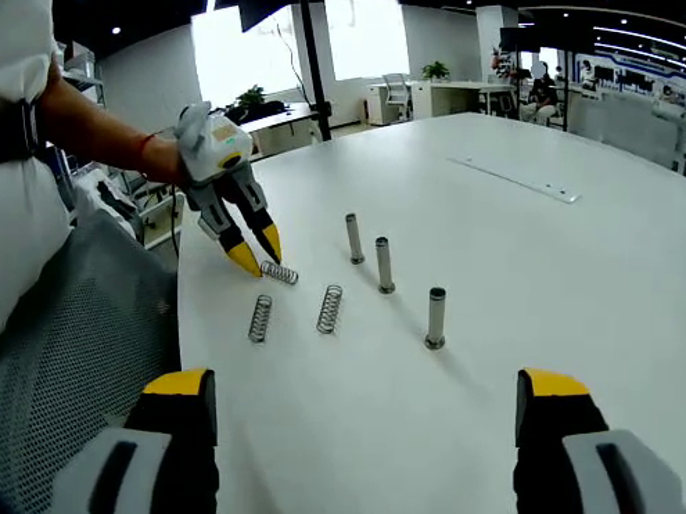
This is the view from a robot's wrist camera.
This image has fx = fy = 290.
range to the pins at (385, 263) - 0.27 m
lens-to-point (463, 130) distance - 0.81 m
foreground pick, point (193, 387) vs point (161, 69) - point (193, 387)
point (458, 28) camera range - 4.49 m
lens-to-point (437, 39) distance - 4.51 m
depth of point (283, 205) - 0.51 m
